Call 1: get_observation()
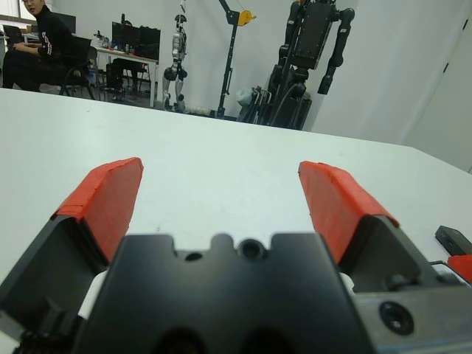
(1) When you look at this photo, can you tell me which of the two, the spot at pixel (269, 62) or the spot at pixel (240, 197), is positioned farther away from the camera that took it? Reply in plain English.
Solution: In terms of distance to the camera, between the spot at pixel (269, 62) and the spot at pixel (240, 197) the larger belongs to the spot at pixel (269, 62).
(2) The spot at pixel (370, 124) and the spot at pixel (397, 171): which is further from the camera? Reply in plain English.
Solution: Of the spot at pixel (370, 124) and the spot at pixel (397, 171), the more remote from the camera is the spot at pixel (370, 124).
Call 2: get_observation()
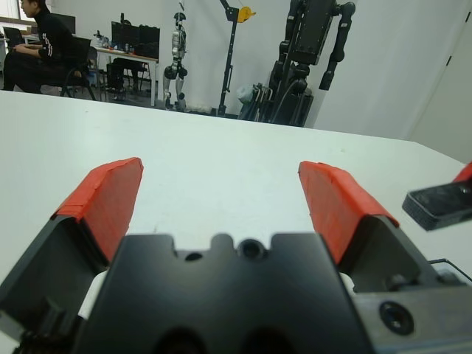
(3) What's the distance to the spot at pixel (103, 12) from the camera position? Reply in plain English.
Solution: The spot at pixel (103, 12) has a depth from the camera of 3.21 meters.
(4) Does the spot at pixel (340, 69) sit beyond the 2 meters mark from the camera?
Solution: yes
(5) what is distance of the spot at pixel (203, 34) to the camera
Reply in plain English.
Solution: The estimated depth of the spot at pixel (203, 34) from the camera is 3.01 meters.
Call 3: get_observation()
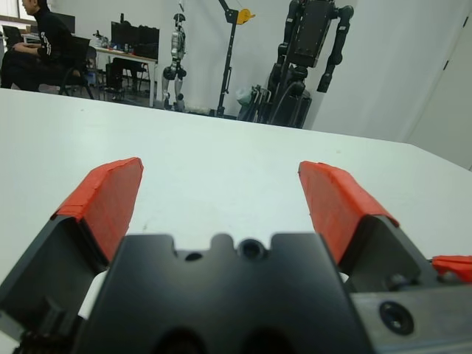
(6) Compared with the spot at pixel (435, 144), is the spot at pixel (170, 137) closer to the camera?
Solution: yes
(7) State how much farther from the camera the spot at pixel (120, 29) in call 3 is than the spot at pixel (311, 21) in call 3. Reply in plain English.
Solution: The front-to-back separation from the spot at pixel (311, 21) in call 3 back to the spot at pixel (120, 29) in call 3 is 1.23 meters.
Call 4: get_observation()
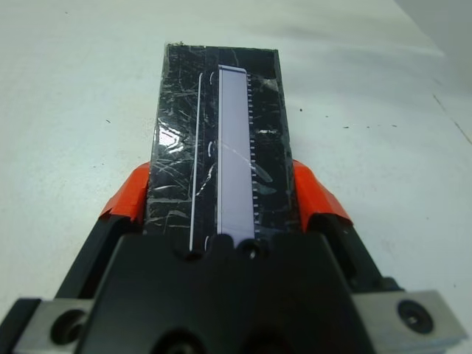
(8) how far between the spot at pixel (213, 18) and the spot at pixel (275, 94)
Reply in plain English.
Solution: A string stretched from the spot at pixel (213, 18) to the spot at pixel (275, 94) would measure 0.15 meters.
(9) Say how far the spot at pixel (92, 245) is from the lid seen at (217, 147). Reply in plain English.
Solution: The estimated distance from the lid seen at (217, 147) to the spot at pixel (92, 245) is 0.06 meters.
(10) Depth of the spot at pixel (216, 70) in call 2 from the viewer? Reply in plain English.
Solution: The spot at pixel (216, 70) in call 2 lies at roughly 3.21 meters from the camera.
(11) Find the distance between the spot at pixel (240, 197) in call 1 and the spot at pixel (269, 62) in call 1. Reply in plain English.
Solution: The Euclidean distance from the spot at pixel (240, 197) in call 1 to the spot at pixel (269, 62) in call 1 measures 3.46 meters.
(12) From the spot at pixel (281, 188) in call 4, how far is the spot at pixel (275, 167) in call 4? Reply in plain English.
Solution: The estimated distance from the spot at pixel (275, 167) in call 4 to the spot at pixel (281, 188) in call 4 is 0.01 meters.
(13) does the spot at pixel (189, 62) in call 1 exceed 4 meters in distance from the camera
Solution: no
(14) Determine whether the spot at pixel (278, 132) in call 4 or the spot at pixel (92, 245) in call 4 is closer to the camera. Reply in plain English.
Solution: Depth-wise, of the spot at pixel (278, 132) in call 4 and the spot at pixel (92, 245) in call 4, the nearer is the spot at pixel (92, 245) in call 4.
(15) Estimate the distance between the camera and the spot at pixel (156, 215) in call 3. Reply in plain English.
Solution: The spot at pixel (156, 215) in call 3 appears at a camera distance of 0.23 meters.
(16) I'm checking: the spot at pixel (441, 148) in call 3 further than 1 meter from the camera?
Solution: yes
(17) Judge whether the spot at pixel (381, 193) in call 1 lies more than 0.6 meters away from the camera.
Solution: no
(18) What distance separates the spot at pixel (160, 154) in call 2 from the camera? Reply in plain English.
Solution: The estimated depth of the spot at pixel (160, 154) in call 2 from the camera is 0.37 meters.
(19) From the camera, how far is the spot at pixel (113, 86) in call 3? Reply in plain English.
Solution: The camera is separated from the spot at pixel (113, 86) in call 3 by 3.45 meters.
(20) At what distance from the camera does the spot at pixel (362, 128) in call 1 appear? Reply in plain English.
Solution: The spot at pixel (362, 128) in call 1 appears at a camera distance of 3.00 meters.
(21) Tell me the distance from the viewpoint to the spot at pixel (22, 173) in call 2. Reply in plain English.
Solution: The photo places the spot at pixel (22, 173) in call 2 at a depth of 0.24 meters.
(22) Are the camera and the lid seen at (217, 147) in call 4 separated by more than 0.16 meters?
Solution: no
